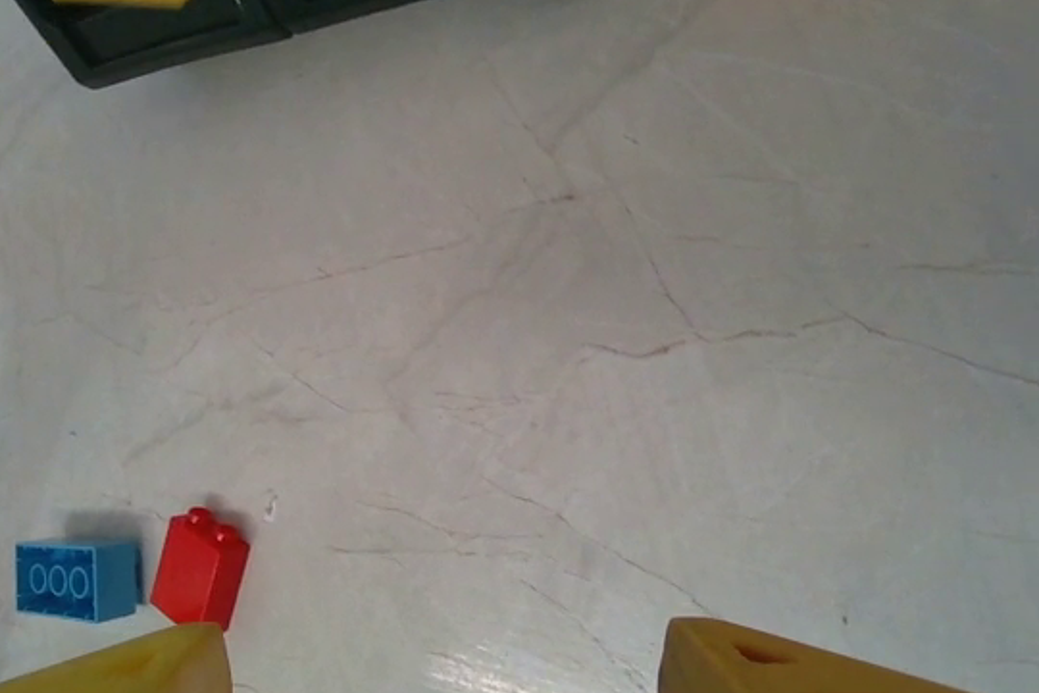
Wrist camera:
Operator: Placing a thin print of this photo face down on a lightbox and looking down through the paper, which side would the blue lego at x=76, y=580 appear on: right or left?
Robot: right
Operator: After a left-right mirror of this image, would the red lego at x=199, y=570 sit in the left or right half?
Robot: right
